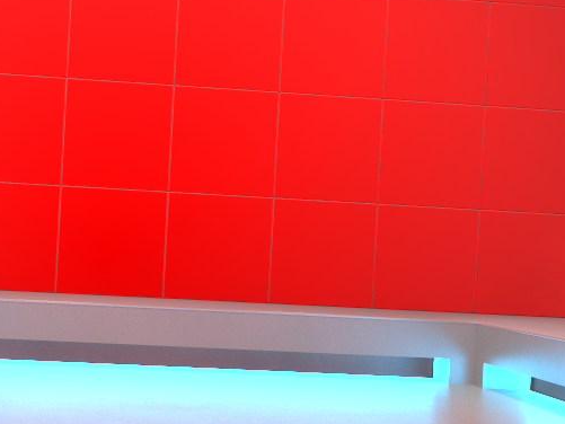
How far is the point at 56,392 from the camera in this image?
10.1 feet

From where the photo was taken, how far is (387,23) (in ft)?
16.0

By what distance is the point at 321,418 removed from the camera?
290cm

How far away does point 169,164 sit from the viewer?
4.67 metres

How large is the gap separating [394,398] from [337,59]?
1930 mm

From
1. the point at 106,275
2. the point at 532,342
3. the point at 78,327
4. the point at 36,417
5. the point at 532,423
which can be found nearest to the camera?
the point at 36,417

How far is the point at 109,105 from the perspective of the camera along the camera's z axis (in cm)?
463

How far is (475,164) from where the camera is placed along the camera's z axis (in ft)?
16.1

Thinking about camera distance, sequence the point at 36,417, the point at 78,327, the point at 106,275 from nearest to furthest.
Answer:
the point at 36,417 < the point at 78,327 < the point at 106,275

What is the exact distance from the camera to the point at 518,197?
495 cm

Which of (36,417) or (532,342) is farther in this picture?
(532,342)

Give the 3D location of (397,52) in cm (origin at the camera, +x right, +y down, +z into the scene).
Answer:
(54, -76, 487)

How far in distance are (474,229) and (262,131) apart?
3.69 feet

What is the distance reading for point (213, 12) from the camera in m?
4.73

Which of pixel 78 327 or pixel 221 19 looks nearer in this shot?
pixel 78 327

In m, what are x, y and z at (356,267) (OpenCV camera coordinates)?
(0.35, 0.27, 4.80)

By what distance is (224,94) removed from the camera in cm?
472

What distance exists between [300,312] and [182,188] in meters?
1.04

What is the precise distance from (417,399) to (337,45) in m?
1.98

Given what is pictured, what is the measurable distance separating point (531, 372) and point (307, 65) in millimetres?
1936

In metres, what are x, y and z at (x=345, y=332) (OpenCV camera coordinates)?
(0.25, 0.47, 3.96)

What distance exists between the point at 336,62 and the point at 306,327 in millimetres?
1471

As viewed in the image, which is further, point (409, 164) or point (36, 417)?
point (409, 164)
